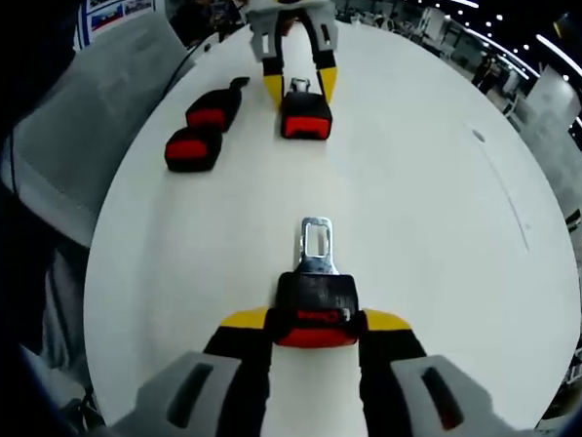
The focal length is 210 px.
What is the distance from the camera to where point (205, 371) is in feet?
0.172

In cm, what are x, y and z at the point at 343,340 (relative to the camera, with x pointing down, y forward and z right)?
(7.1, 10.2, 2.9)

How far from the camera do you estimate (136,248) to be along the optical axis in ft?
0.463

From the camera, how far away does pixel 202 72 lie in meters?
0.296

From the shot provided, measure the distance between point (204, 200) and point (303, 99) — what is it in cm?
14.5

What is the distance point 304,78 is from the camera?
0.281 metres

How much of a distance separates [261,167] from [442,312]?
208 mm

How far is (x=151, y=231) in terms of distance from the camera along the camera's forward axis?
5.86 inches

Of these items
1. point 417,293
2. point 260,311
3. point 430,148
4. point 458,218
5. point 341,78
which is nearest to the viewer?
point 260,311

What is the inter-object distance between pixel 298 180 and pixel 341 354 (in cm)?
14.3

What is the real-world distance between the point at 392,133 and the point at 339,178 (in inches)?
4.68

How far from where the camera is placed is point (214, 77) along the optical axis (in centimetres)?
28.0

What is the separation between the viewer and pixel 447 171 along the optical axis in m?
0.204

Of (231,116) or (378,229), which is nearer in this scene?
(378,229)

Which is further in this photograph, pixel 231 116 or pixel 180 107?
pixel 180 107

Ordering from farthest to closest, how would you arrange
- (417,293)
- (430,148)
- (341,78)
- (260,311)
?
(341,78)
(430,148)
(417,293)
(260,311)

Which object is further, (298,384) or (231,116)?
(231,116)

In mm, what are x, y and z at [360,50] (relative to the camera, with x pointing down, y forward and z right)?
(-495, 428, 190)

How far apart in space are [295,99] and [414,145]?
159 millimetres

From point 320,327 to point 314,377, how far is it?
0.048m

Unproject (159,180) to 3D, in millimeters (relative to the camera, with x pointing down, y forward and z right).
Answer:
(-37, 173, -132)

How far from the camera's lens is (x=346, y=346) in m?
0.118

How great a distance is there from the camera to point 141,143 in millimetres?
200
